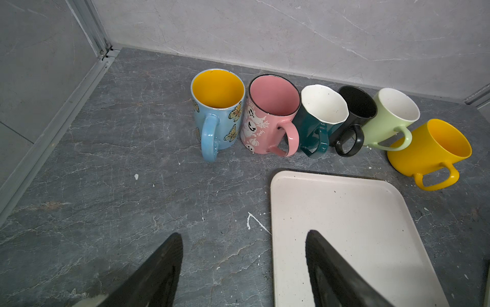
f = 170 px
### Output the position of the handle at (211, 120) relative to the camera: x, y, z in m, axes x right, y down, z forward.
(-0.047, -0.033, 0.245)

